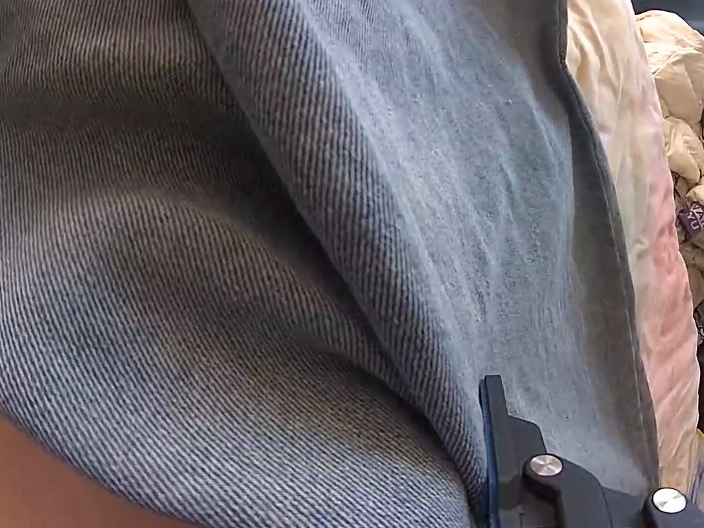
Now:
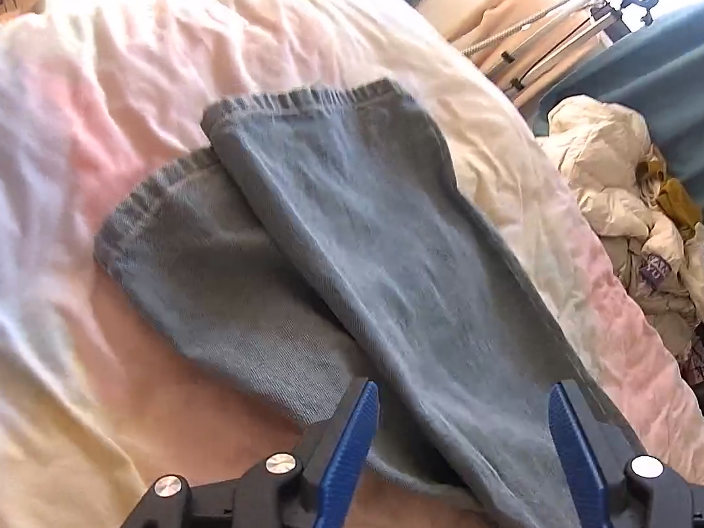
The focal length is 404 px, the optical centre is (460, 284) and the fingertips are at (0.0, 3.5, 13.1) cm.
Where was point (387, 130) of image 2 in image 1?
out of view
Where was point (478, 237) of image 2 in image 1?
[576, 143]
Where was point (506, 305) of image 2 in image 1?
[583, 247]
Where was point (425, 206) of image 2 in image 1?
[516, 73]
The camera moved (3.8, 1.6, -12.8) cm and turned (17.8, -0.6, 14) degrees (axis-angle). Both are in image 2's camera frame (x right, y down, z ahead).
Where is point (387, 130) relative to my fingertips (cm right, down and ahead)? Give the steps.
In image 1: out of view, so can't triangulate
Depth ~ 31.4 cm
Right of the camera ~ -6.0 cm
Down from the camera ~ -12.7 cm
Offset = (right, down, depth) - fingertips = (-6.0, -12.7, 31.4) - (0.0, 3.5, 13.1) = (-6.0, -16.2, 18.3) cm
Would the fingertips close on that exact spot? no
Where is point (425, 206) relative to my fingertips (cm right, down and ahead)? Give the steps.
In image 1: (516, 73)
Lens distortion: large, but it has little effect on this depth
With the camera's turn undone = (516, 73) rotated by (-17.8, 0.6, -14) degrees = (481, 207)
Shift in x = 481 - 425 = 56 px
Pixels from centre = 481 - 460 = 21 px
Depth = (focal length * move right - pixels from centre * move ahead) / shift = (404 * 3.8 - 21 * (-12.8)) / 56 = (1535.2 - (-268.8)) / 56 = 1804 / 56 = 32.2 cm
Right of the camera = (x - centre x) * depth / focal length = (425 - 460) * 32.2 / 404 = -2.8 cm
Down from the camera = (y - centre y) * depth / focal length = (206 - 284) * 32.2 / 404 = -6.2 cm
Offset = (right, down, depth) - fingertips = (-2.8, -6.2, 32.2) - (0.0, 3.5, 13.1) = (-2.8, -9.7, 19.1) cm
Would the fingertips close on that exact spot? no
